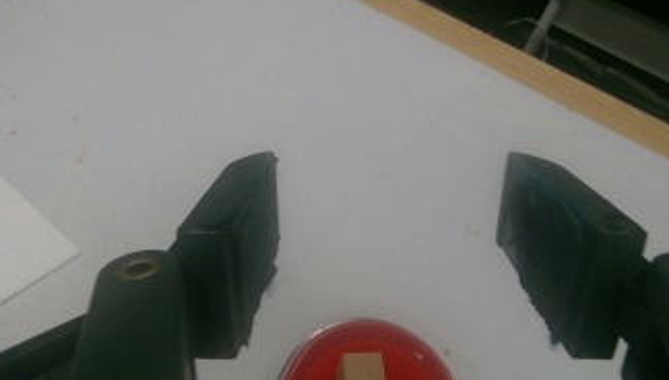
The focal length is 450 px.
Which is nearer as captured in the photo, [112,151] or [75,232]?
[75,232]

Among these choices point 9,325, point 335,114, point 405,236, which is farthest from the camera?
point 335,114

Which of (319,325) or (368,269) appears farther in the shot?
(368,269)

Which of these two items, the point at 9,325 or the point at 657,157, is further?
the point at 657,157

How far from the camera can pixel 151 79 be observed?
31.0 cm

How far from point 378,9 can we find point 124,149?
31.2 cm

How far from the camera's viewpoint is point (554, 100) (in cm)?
38.1

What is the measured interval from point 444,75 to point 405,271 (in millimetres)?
202

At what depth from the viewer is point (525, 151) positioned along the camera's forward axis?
327 millimetres

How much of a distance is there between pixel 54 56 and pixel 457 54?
318 mm

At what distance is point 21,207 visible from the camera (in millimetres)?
230

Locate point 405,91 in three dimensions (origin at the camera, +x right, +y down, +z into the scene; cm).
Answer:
(5.7, -7.8, 35.0)

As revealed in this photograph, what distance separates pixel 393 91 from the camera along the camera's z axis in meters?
0.347

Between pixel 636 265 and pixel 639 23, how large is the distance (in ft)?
5.453

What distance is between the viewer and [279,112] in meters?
0.310

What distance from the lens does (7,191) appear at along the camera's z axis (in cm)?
23.5

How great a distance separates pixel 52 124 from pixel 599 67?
1672 millimetres

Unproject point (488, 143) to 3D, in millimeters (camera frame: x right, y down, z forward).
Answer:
(114, -34, 326)

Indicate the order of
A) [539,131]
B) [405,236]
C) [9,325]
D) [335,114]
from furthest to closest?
[539,131], [335,114], [405,236], [9,325]

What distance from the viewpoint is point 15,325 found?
0.195m

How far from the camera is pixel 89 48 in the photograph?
0.321 meters

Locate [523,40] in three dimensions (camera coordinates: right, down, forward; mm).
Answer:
(695, -549, 1592)

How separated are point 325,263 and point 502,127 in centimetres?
19.2
